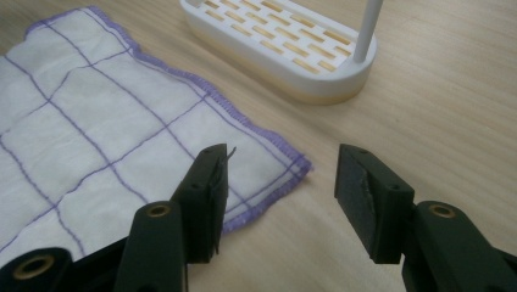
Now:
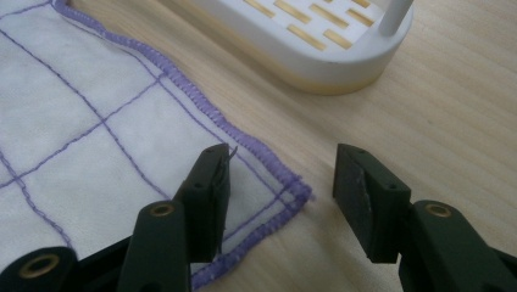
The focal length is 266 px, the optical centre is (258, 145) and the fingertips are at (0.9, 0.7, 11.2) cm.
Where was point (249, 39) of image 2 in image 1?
[266, 69]
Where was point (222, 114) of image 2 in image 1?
[248, 119]
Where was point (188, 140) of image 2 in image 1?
[224, 136]
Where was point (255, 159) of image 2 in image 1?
[271, 144]
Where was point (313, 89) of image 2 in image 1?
[312, 101]
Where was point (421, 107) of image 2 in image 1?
[390, 111]
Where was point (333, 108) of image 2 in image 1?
[327, 114]
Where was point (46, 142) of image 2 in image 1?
[129, 141]
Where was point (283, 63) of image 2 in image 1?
[290, 84]
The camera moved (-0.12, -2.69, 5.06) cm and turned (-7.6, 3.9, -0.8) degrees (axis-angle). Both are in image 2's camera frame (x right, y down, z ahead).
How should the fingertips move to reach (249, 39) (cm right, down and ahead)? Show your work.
In image 1: (266, 69)
Lens distortion: small
Corrected for the turn = (266, 69) rotated by (7.6, -3.9, 0.8) degrees = (249, 29)
Parallax in y = 29 - 39 = -10 px
Pixels from centre = 29 - 145 = -116 px
Depth = (focal length * move down - pixels from centre * move ahead) / parallax = (266 * (-2.69) - (-116) * 5.06) / (-10) = (-715.54 - (-586.96)) / (-10) = -128.58 / (-10) = 12.9 cm
Right of the camera = (x - centre x) * depth / focal length = (249 - 258) * 12.9 / 266 = -0.4 cm
Down from the camera = (y - centre y) * depth / focal length = (39 - 145) * 12.9 / 266 = -5.1 cm
Offset = (right, down, depth) - fingertips = (-0.4, -5.1, 12.9) - (0.9, 0.7, 11.2) = (-1.3, -5.8, 1.7) cm
Between the fingers? no
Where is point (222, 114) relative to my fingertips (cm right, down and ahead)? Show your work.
In image 1: (248, 119)
Lens distortion: small
Corrected for the turn = (248, 119) rotated by (7.6, -3.9, 0.8) degrees = (230, 82)
Parallax in y = 82 - 114 = -32 px
Pixels from centre = 82 - 145 = -63 px
Depth = (focal length * move down - pixels from centre * move ahead) / parallax = (266 * (-2.69) - (-63) * 5.06) / (-32) = (-715.54 - (-318.78)) / (-32) = -396.76 / (-32) = 12.4 cm
Right of the camera = (x - centre x) * depth / focal length = (222 - 258) * 12.4 / 266 = -1.7 cm
Down from the camera = (y - centre y) * depth / focal length = (114 - 145) * 12.4 / 266 = -1.4 cm
Offset = (right, down, depth) - fingertips = (-1.7, -1.4, 12.4) - (0.9, 0.7, 11.2) = (-2.6, -2.1, 1.2) cm
Between the fingers? no
